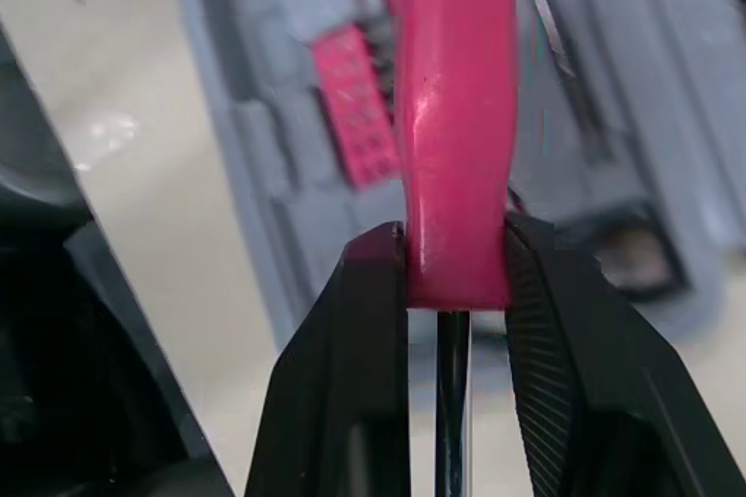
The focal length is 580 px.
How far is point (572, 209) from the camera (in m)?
0.154
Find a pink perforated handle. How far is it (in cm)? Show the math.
Pixel: (457, 69)
Opposite edges: (398, 69), (517, 69)
Apparent size = 517 - 398 = 119 px
Real size: about 1.9 cm
Depth = focal length * real size / apparent size = 580 * 1.9 / 119 = 9.3 cm
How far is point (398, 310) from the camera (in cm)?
7.0
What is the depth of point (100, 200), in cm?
21.0
